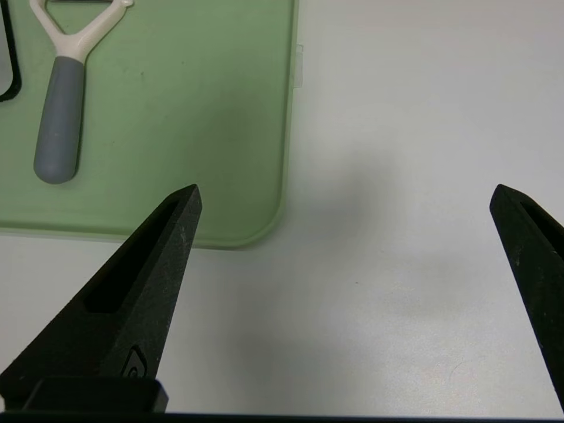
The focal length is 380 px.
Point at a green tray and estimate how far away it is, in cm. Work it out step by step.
Location: (197, 117)
Edges: (113, 27), (113, 234)
Size in pixels = 234 − 27 = 207 px
Real size ≈ 14.8 cm
Distance from the camera = focal length × real size / size in pixels = 380 × 14.8 / 207 = 27.2 cm
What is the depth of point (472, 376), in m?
0.23
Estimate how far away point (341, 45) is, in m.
0.26
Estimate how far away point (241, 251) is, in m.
0.25
